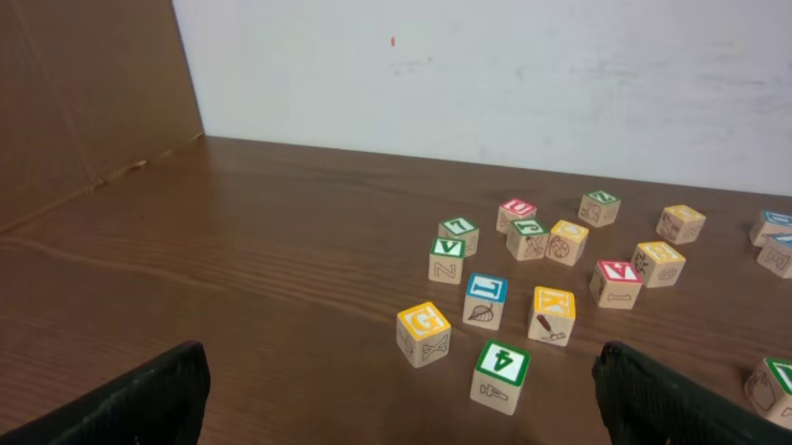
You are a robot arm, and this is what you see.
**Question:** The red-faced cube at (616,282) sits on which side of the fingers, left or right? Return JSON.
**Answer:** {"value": "right"}

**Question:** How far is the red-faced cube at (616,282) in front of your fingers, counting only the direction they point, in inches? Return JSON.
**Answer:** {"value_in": 8.2}

